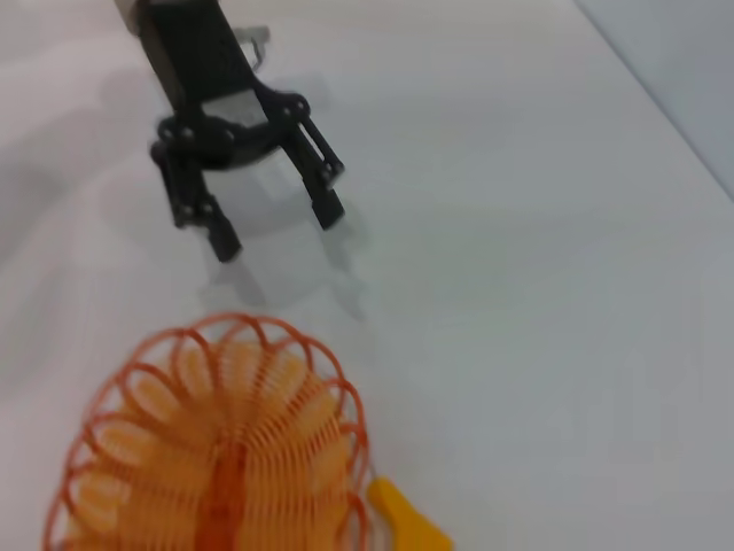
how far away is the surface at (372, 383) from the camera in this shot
39.2 centimetres

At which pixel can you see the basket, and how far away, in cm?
(212, 441), 34.9 centimetres

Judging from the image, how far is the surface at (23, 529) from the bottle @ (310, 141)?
The camera can't see the bottle from here.

